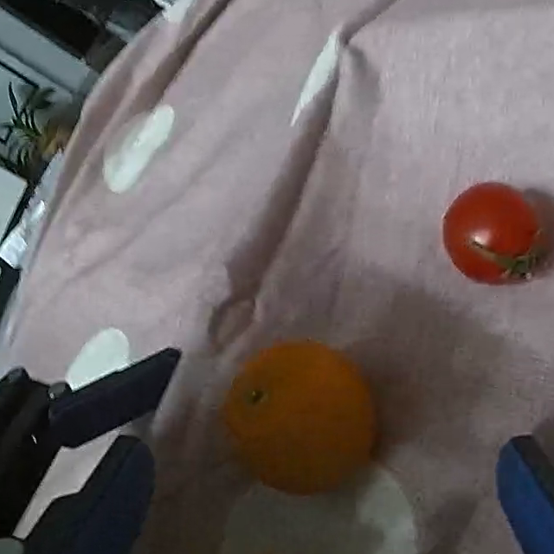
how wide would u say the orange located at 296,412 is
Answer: 38 mm.
